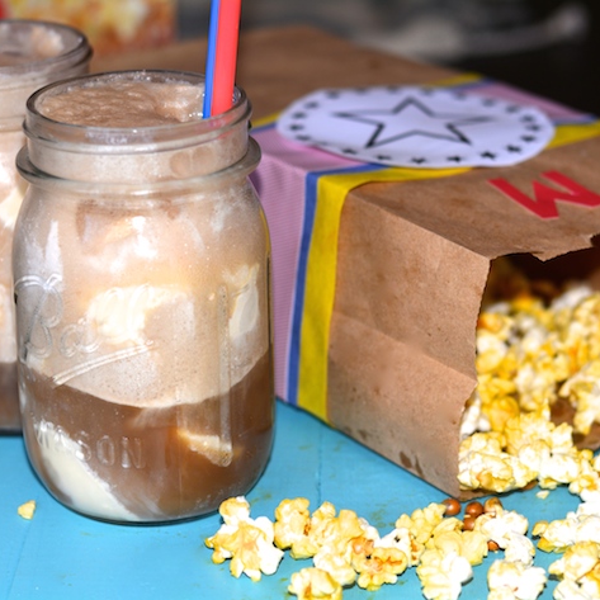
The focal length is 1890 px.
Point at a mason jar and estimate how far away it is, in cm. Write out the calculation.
Location: (143, 300)
Opposite edges: (128, 75), (155, 520)
Span in pixels = √((155 - 128)² + (520 - 75)²) = 446 px
Real span ≈ 12.8 cm
Distance = focal length · real span / span in pixels = 1890 · 12.8 / 446 = 54.2 cm
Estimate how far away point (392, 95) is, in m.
0.688
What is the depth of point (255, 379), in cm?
56.5
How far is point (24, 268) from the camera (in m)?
0.547
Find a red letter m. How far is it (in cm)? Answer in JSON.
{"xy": [551, 194], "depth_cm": 59.6}
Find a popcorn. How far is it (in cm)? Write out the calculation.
Location: (245, 542)
Opposite edges: (222, 504), (264, 573)
Span in pixels = √((264 - 222)² + (573 - 504)²) = 81 px
Real span ≈ 2.3 cm
Distance = focal length · real span / span in pixels = 1890 · 2.3 / 81 = 53.7 cm
